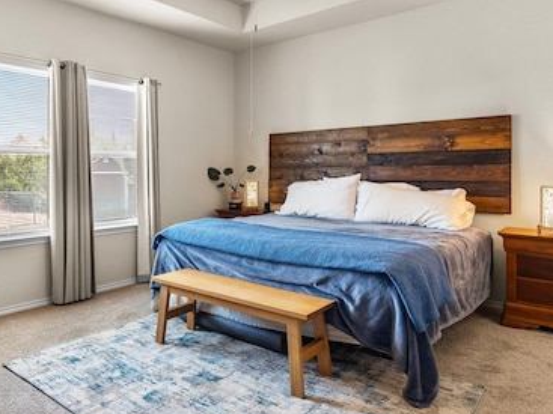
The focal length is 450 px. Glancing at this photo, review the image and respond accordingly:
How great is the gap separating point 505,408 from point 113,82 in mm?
3846

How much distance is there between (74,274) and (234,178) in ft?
8.06

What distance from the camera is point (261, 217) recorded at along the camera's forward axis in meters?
4.30

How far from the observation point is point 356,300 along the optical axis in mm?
2582

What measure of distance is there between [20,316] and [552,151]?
14.4 ft

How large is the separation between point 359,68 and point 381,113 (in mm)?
524

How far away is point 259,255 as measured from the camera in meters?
2.95

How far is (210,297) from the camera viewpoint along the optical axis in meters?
2.70

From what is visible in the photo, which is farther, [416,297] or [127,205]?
[127,205]

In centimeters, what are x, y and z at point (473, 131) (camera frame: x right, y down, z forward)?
(163, -66, 418)

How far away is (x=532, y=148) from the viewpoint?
400cm

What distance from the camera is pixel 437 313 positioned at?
265 centimetres

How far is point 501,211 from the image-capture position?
412cm

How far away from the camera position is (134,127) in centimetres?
447

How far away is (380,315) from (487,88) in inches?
101

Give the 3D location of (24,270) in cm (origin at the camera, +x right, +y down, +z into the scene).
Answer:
(-211, 54, 356)

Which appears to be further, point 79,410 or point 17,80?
point 17,80

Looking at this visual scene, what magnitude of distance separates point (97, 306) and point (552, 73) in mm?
4097

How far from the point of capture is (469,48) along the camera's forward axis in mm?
4179

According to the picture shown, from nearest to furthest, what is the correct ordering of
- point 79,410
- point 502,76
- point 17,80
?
1. point 79,410
2. point 17,80
3. point 502,76

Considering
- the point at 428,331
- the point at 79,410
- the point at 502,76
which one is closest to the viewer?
the point at 79,410

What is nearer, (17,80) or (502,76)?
(17,80)

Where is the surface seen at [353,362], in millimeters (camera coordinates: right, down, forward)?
(430, 918, 2908)
